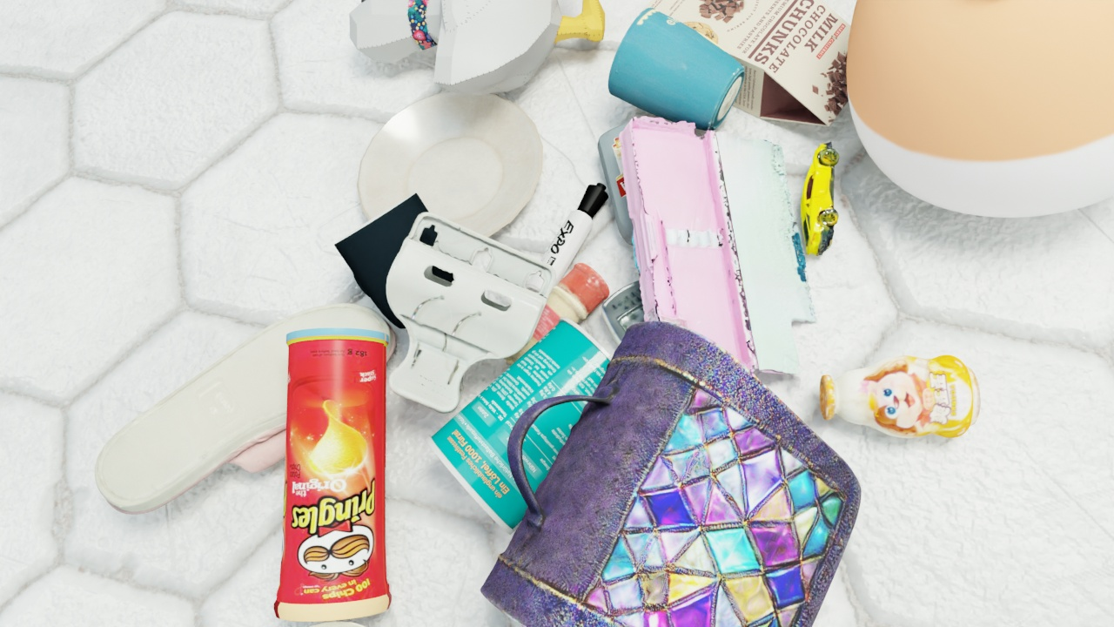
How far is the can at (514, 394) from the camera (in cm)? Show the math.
Edge pixels: (466, 490), (608, 355)
True span across the line of sight ≈ 15.5 cm
Span in the image = √((608 - 466)² + (490 - 355)²) = 196 px
Focal length ≈ 800 px
Distance from the camera = focal length · true span / span in the image = 800 · 15.5 / 196 = 63.3 cm
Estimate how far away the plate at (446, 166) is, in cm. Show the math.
Edge pixels: (359, 167), (542, 166)
True span across the line of sight ≈ 18.3 cm
Span in the image = √((542 - 359)² + (167 - 166)²) = 183 px
Distance from the camera = focal length · true span / span in the image = 800 · 18.3 / 183 = 80.0 cm
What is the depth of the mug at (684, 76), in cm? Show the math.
Edge pixels: (620, 43), (735, 101)
True span across the line of sight ≈ 12.0 cm
Span in the image = √((735 - 620)² + (101 - 43)²) = 129 px
Distance from the camera = focal length · true span / span in the image = 800 · 12.0 / 129 = 74.4 cm
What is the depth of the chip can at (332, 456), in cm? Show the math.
Edge pixels: (332, 328), (332, 619)
True span across the line of sight ≈ 22.9 cm
Span in the image = 619 - 328 = 291 px
Distance from the camera = focal length · true span / span in the image = 800 · 22.9 / 291 = 63.0 cm
